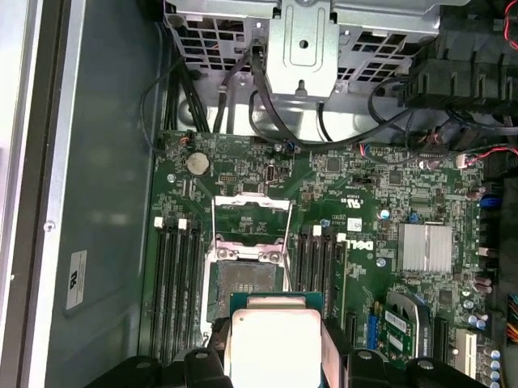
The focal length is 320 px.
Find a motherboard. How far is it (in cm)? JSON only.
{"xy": [252, 216], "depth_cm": 29.1}
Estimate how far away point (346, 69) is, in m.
0.285
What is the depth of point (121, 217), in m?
0.227
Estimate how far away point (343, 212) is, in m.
0.293
